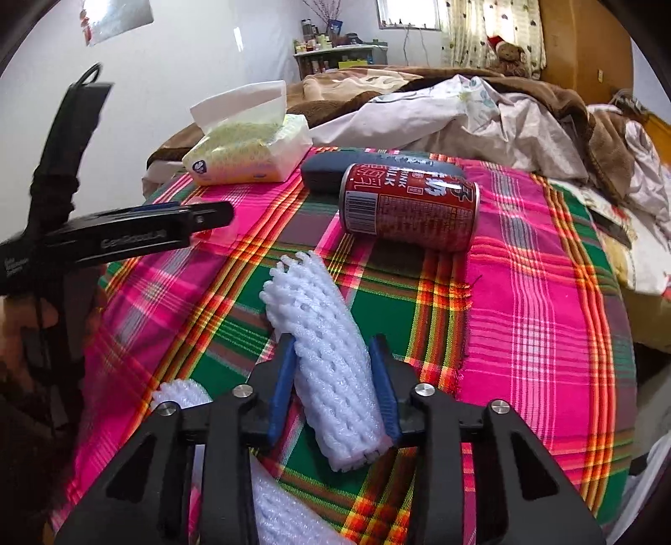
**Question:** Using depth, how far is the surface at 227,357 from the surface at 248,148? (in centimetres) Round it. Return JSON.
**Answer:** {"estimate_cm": 20}

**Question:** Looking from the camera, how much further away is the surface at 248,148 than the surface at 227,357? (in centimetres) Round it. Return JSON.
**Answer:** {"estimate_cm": 9}

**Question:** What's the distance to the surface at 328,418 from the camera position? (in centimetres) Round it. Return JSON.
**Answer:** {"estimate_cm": 9}

